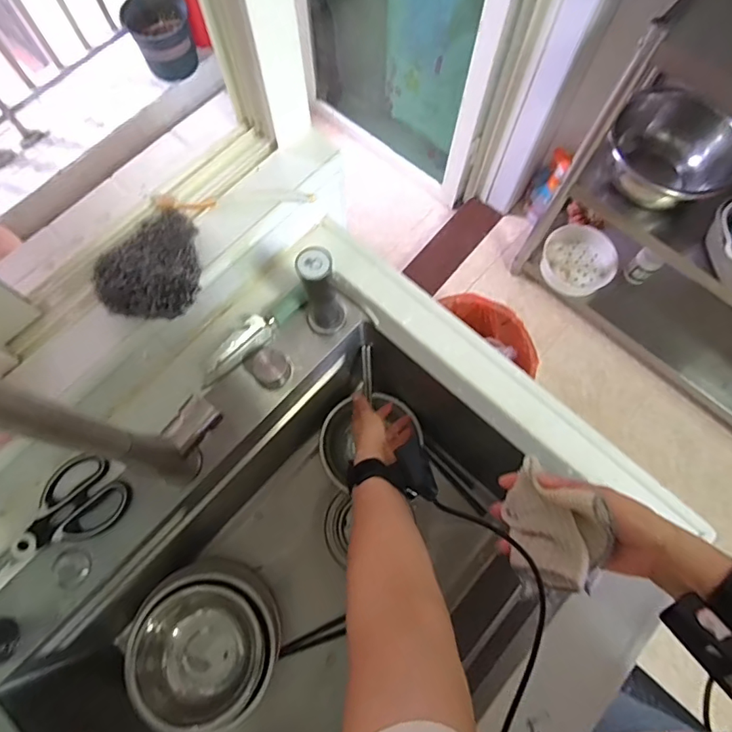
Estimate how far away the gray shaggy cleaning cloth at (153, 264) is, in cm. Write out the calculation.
Opposite edges: (165, 208), (165, 319)
Actual size ~ 11.8 cm
Apparent size = 319 - 208 = 111 px
Focal length ~ 490 px
Distance = focal length * actual size / apparent size = 490 * 11.8 / 111 = 52.1 cm
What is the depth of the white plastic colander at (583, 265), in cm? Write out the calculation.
Opposite edges: (539, 260), (618, 260)
Actual size ~ 23.8 cm
Apparent size = 618 - 539 = 79 px
Distance = focal length * actual size / apparent size = 490 * 23.8 / 79 = 147.6 cm
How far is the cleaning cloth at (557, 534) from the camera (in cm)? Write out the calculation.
Opposite edges: (530, 455), (530, 595)
Actual size ~ 12.8 cm
Apparent size = 595 - 455 = 140 px
Distance = focal length * actual size / apparent size = 490 * 12.8 / 140 = 44.8 cm
